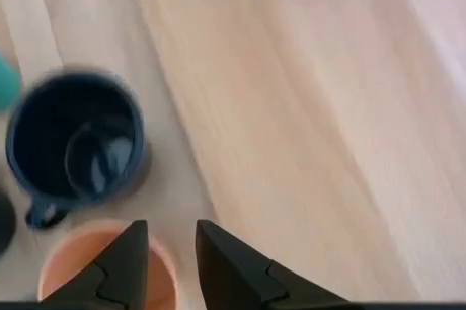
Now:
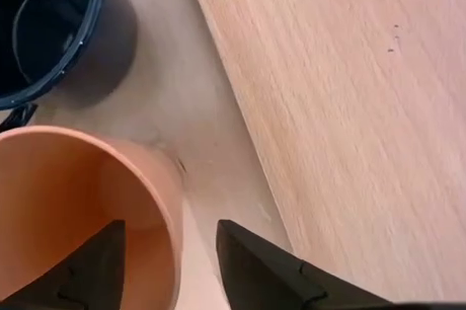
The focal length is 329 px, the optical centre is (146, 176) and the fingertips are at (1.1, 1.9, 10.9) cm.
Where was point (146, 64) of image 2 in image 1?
[156, 179]
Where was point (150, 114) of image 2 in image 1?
[156, 212]
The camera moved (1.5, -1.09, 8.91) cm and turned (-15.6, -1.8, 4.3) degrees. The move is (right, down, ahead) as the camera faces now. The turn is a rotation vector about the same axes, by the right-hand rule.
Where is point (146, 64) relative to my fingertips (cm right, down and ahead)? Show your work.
In image 1: (156, 179)
Lens distortion: small
With the camera's turn undone = (156, 179) rotated by (15.6, 1.8, -4.3) degrees = (164, 86)
Disparity in y = 86 - 64 = 22 px
Pixels from centre = 86 - 176 = -90 px
Depth = (focal length * move down - pixels from centre * move ahead) / disparity = (329 * (-1.09) - (-90) * 8.91) / 22 = (-358.61 - (-801.9)) / 22 = 443.29 / 22 = 20.1 cm
Right of the camera = (x - centre x) * depth / focal length = (146 - 146) * 20.1 / 329 = 0.0 cm
Down from the camera = (y - centre y) * depth / focal length = (64 - 176) * 20.1 / 329 = -6.8 cm
Offset = (right, down, depth) - fingertips = (0.0, -6.8, 20.1) - (1.1, 1.9, 10.9) = (-1.1, -8.7, 9.2) cm
Between the fingers? no
